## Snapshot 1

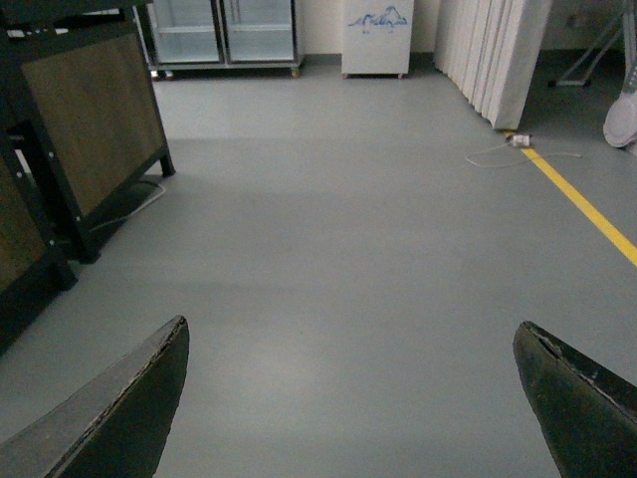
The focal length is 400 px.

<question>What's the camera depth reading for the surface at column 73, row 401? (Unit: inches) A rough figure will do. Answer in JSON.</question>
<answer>{"answer_in": 3}</answer>
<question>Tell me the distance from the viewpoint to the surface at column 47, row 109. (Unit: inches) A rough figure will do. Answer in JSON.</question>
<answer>{"answer_in": 41}</answer>
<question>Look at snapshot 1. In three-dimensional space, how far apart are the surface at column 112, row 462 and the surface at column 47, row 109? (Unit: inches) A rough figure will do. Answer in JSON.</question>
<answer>{"answer_in": 50}</answer>
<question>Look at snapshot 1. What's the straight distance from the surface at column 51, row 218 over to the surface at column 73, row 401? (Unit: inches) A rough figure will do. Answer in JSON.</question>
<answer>{"answer_in": 51}</answer>
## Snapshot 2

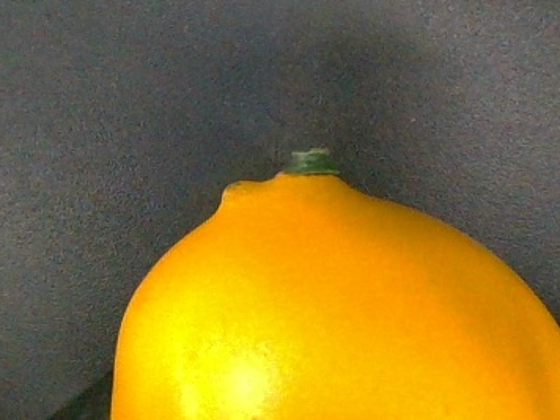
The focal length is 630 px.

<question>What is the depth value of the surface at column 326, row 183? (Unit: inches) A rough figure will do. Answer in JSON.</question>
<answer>{"answer_in": 3}</answer>
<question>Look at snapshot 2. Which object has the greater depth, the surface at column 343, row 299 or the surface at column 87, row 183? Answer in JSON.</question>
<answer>{"answer": "surface at column 87, row 183"}</answer>
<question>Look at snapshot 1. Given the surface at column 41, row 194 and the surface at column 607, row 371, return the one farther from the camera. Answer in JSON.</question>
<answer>{"answer": "surface at column 41, row 194"}</answer>
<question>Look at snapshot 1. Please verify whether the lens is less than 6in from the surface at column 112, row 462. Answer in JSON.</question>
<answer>{"answer": true}</answer>
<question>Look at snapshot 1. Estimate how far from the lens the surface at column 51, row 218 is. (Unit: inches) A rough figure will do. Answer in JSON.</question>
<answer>{"answer_in": 45}</answer>
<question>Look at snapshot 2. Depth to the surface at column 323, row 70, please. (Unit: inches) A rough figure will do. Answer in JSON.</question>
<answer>{"answer_in": 4}</answer>
